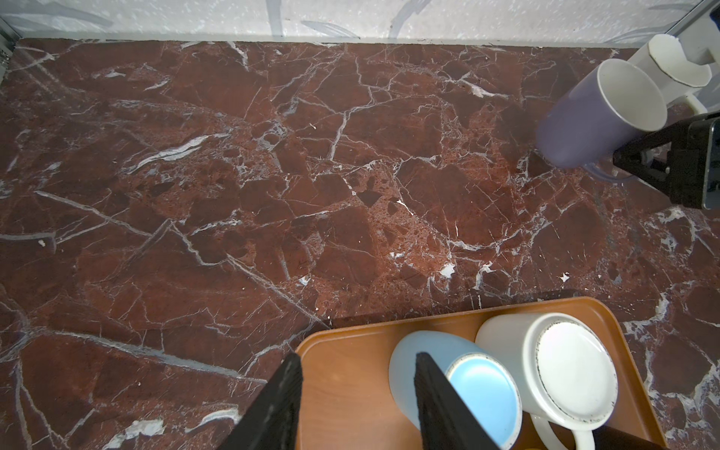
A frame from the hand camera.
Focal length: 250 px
Query: What forward advance puts the fingertips level with the purple mug located at <584, 121>? A rough figure will do.
Result: The purple mug located at <584, 121> is 0.23 metres ahead.
Query: Sideways, where's the purple mug located at <584, 121> compared to the fingertips? A rough figure will do.
Result: It's 0.25 metres right.
Query: What is the forward (approach-axis) distance from the jaw tips to the brown tray located at <342, 389>? A rough figure will do.
Result: Close to 0.10 metres.
Query: Which vertical way does the arm shift, in its camera's picture, to aim straight at the brown tray located at <342, 389>?
Result: The gripper should go down.
